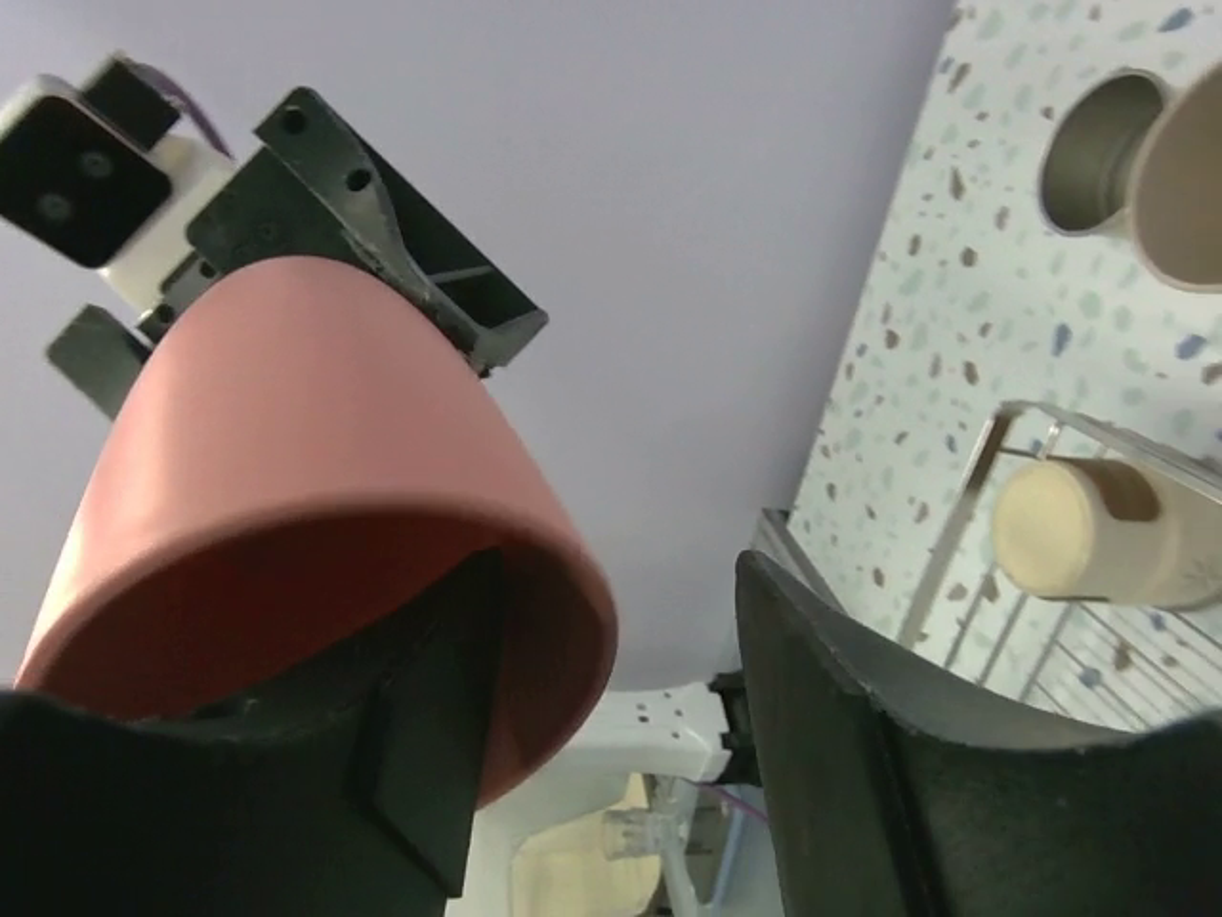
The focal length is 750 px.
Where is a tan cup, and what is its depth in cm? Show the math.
Location: (1177, 170)
Endpoints: (1175, 100), (1175, 285)
Size in the image = 285 − 100 = 185 px
True size ≈ 7.2 cm
Depth = focal length × true size ÷ size in the image = 750 × 7.2 ÷ 185 = 29.2 cm
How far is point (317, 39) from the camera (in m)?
0.576
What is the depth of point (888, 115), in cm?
68.0
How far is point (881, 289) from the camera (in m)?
0.689
